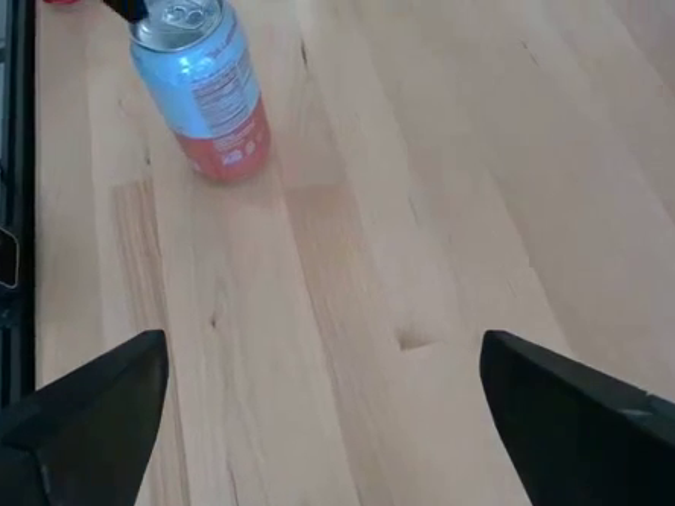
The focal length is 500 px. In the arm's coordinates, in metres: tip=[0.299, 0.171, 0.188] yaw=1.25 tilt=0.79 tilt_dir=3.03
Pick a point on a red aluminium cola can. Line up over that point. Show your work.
Red aluminium cola can: at (189, 47)
Going straight down, the gripper lands at: (370, 438)
Offset right in the picture ≈ -0.077 m
Offset up in the picture ≈ 0.184 m
Picture right, in the arm's axes = (cos(yaw), sin(yaw)) = (cos(1.25), sin(1.25)) = (0.315, 0.949)
Picture up, in the arm's axes = (-sin(yaw), cos(yaw)) = (-0.949, 0.315)
Move = offset right × picture right + offset up × picture up = -0.077 × (0.315, 0.949) + 0.184 × (-0.949, 0.315) = (-0.199, -0.015) m
Goal = tip + move = (0.299, 0.171) + (-0.199, -0.015) = (0.100, 0.156) m
Length of the move = √((-0.199)² + (-0.015)²) = 0.200 m
Lined up before moving (within 0.02 m)? 0.200 ≥ 0.02, so no
